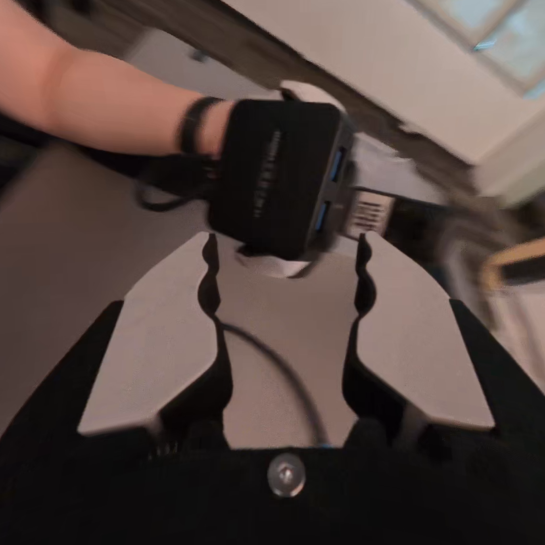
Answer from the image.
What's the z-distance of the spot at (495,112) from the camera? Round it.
2.7 m
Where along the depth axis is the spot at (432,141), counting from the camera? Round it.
3.1 m
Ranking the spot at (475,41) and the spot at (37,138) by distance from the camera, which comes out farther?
the spot at (475,41)
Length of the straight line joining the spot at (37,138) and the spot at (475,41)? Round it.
3.2 m
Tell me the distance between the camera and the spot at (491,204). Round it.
3.0 m
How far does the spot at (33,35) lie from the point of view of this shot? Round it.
0.3 m
